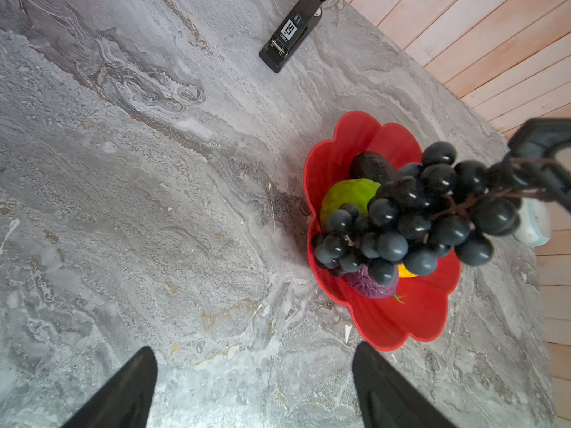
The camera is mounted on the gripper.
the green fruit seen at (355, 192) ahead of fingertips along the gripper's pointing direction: 17.6 centimetres
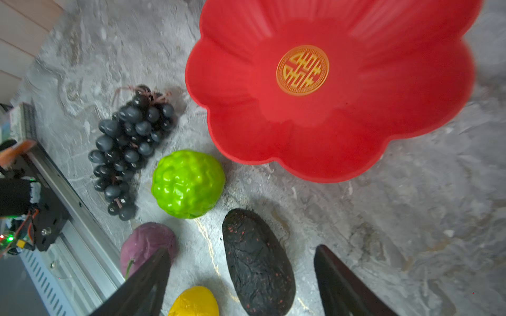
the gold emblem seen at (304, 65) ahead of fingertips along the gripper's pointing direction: 17.3 centimetres
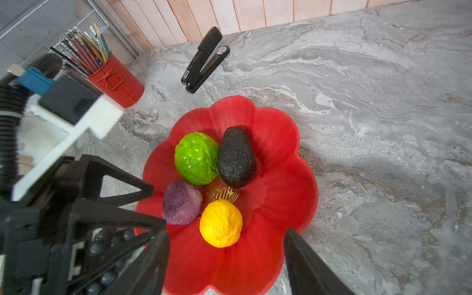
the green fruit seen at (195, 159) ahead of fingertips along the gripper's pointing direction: 13.5 centimetres
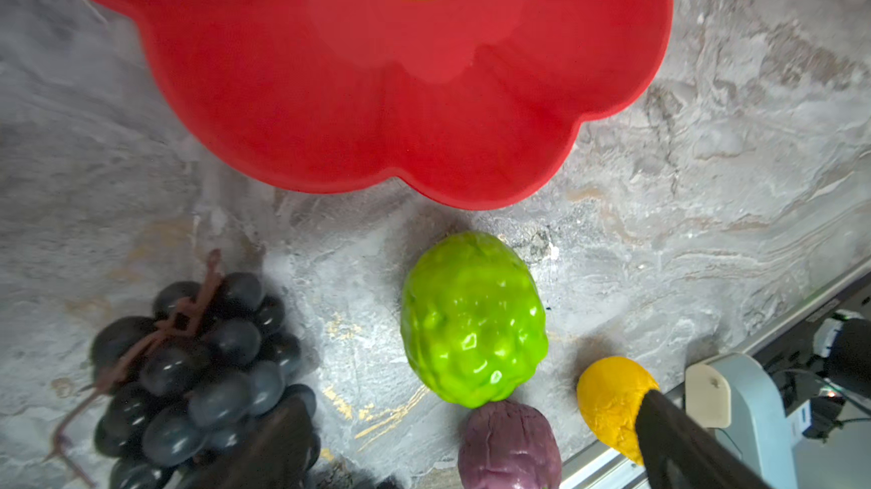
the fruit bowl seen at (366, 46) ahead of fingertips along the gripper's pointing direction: 12.3 centimetres
